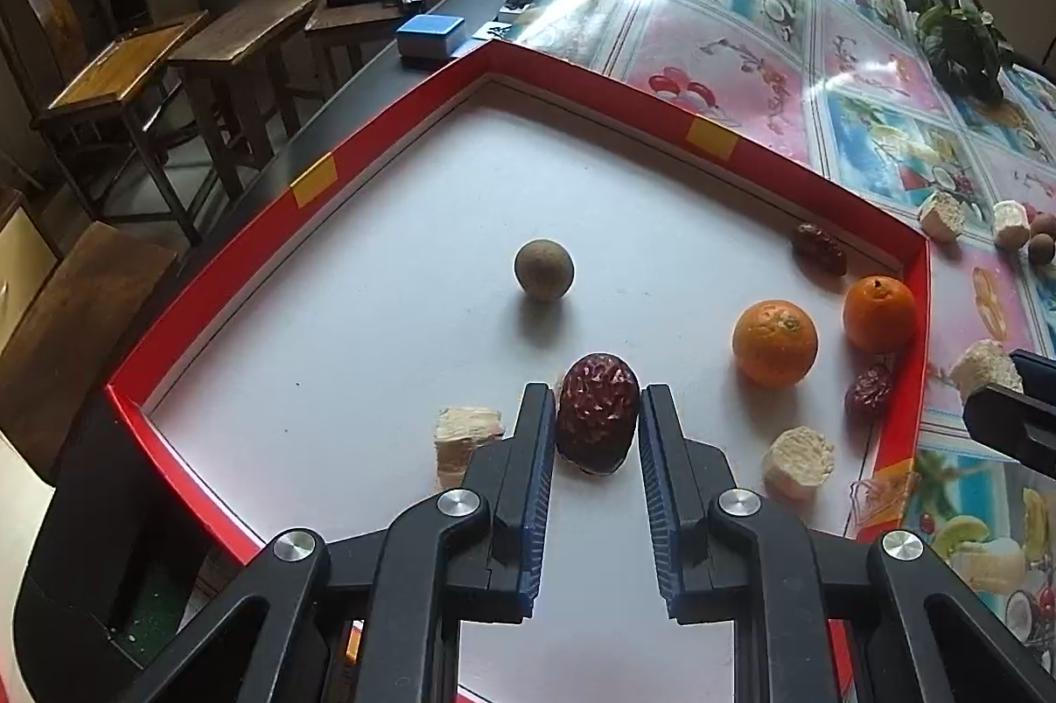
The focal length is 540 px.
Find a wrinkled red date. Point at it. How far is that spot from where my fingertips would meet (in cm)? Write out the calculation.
Where the fingertips would meet: pixel (593, 415), depth ~ 13.1 cm
Wrinkled red date: pixel (597, 423), depth ~ 11.6 cm
Ahead = object depth - fingertip depth = 11.6 - 13.1 = -1.5 cm
Right of the fingertips ~ 0.1 cm
Down from the fingertips ~ -0.2 cm
Straight-line distance = sqrt(ahead**2 + right**2 + down**2) = sqrt((-1.5)**2 + 0.1**2 + (-0.2)**2) = 1.5 cm
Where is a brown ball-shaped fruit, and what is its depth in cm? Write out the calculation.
Pixel: (544, 270)
Edges: (530, 241), (559, 299)
Size in pixels = sqrt((559 - 530)**2 + (299 - 241)**2) = 65 px
True size ~ 2.4 cm
Depth = focal length * true size / size in pixels = 540 * 2.4 / 65 = 19.9 cm
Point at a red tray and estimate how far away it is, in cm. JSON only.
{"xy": [618, 89], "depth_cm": 26.8}
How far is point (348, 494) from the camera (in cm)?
15.5
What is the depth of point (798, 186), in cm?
25.5
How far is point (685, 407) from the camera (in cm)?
19.2
